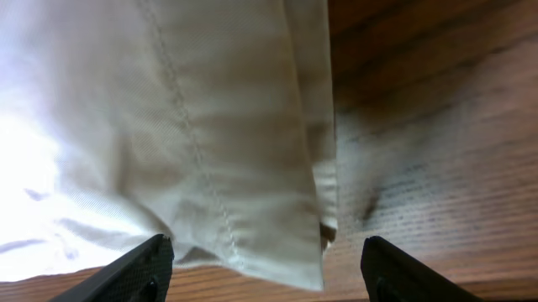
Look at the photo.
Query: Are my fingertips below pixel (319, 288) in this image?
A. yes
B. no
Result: B. no
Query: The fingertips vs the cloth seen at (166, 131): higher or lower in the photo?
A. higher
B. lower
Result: B. lower
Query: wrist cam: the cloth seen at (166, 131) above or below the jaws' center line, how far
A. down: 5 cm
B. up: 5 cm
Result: B. up: 5 cm
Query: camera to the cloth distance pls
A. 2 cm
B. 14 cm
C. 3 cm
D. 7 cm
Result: D. 7 cm
